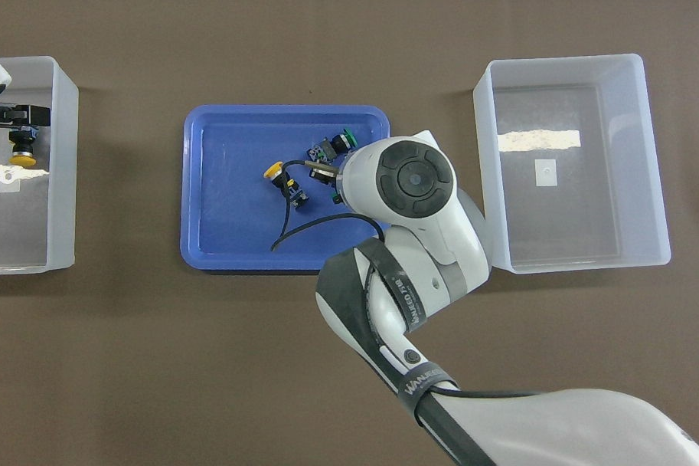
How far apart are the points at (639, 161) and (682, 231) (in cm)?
16.1
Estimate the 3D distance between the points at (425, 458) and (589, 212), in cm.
48.4
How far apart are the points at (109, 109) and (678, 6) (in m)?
1.01
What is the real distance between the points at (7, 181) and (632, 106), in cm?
102.0
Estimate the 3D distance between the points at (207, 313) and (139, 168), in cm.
26.8
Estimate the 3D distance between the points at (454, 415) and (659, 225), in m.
0.57
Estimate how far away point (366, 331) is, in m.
0.48
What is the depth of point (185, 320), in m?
0.85
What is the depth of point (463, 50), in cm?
92.4
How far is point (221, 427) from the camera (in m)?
0.83
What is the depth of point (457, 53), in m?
0.92
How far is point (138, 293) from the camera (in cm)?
85.5
